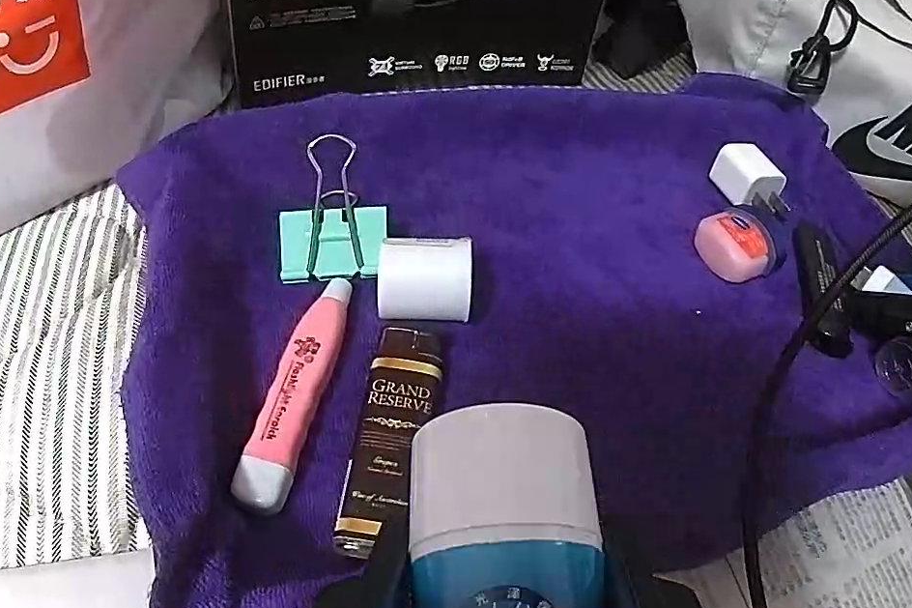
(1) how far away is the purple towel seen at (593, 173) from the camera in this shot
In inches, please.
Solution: 11.0
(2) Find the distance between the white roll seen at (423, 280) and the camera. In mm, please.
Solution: 193
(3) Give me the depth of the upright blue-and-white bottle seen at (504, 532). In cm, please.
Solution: 9.3
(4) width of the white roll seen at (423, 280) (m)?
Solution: 0.032
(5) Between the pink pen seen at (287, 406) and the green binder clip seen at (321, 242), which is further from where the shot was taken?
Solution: green binder clip
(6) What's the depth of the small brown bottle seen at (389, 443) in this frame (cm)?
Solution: 17.4
